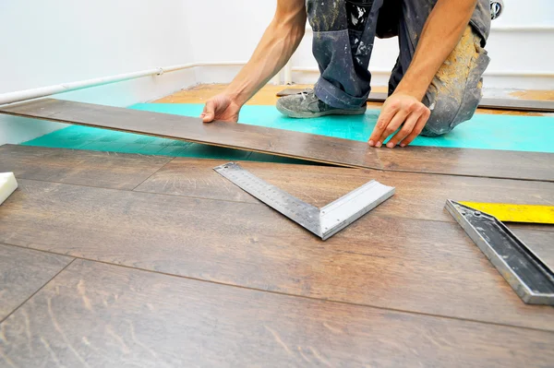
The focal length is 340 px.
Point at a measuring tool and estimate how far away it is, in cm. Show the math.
Position in the image: (306, 210)
Opposite edges: (213, 168), (389, 197)
Apparent size = sqrt((389 - 213)**2 + (197 - 168)**2) = 178 px
Actual size ~ 26.7 cm
Distance from the camera = focal length * actual size / apparent size = 340 * 26.7 / 178 = 51.0 cm
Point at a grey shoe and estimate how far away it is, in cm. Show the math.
Position in the image: (311, 106)
Opposite edges: (277, 103), (365, 112)
Apparent size = sqrt((365 - 277)**2 + (112 - 103)**2) = 88 px
Actual size ~ 26.3 cm
Distance from the camera = focal length * actual size / apparent size = 340 * 26.3 / 88 = 101.6 cm
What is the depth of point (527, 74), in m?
1.36
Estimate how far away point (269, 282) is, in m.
0.40
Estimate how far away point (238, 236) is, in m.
0.46
